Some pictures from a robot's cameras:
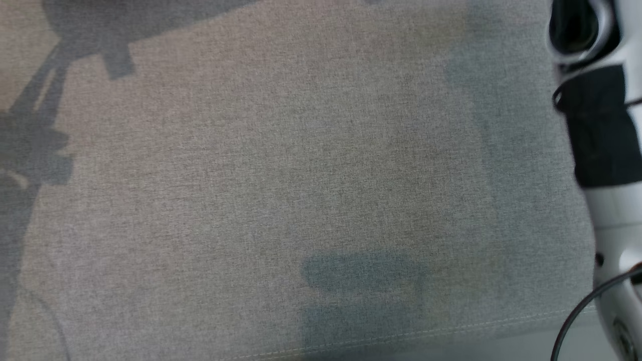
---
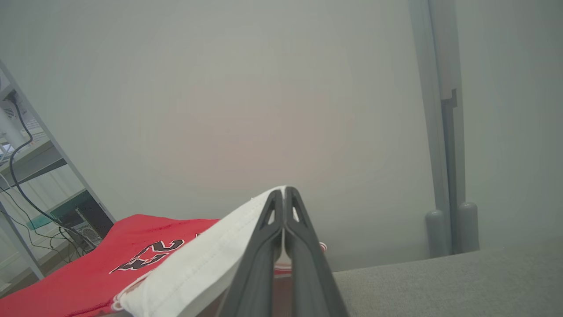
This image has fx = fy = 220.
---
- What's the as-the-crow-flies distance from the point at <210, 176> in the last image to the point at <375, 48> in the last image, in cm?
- 46.9 centimeters
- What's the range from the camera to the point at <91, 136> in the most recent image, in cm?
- 58.6 centimeters
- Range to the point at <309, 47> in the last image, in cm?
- 41.3 centimeters
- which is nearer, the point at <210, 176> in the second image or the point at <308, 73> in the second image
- The point at <308, 73> in the second image
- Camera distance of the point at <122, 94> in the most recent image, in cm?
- 51.9 centimeters
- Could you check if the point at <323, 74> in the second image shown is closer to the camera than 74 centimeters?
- Yes
